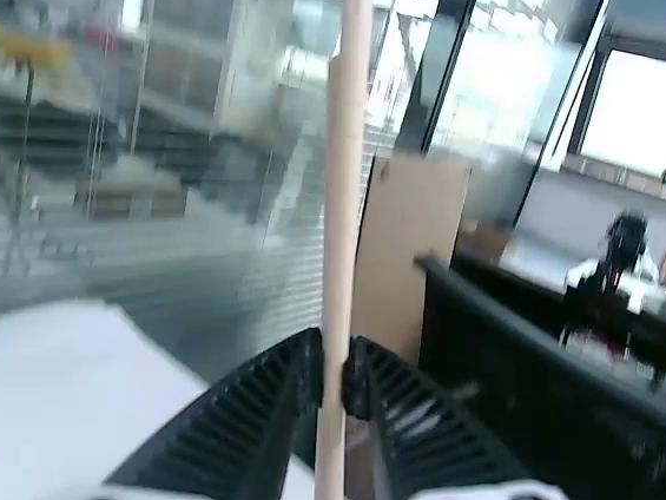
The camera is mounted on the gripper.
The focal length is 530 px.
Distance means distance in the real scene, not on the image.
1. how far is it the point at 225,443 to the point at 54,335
approx. 0.607 m
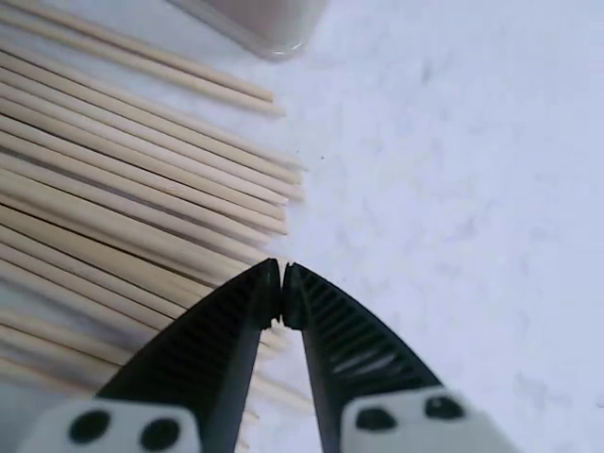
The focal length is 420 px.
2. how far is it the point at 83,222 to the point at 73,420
approx. 0.115 m
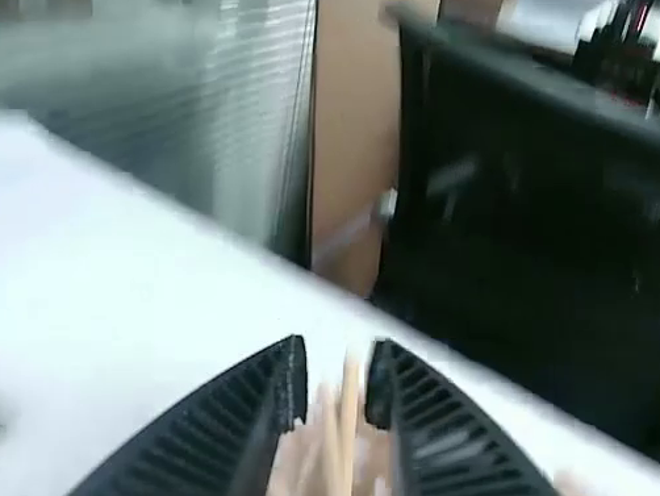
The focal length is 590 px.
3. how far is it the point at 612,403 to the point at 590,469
approx. 0.296 m
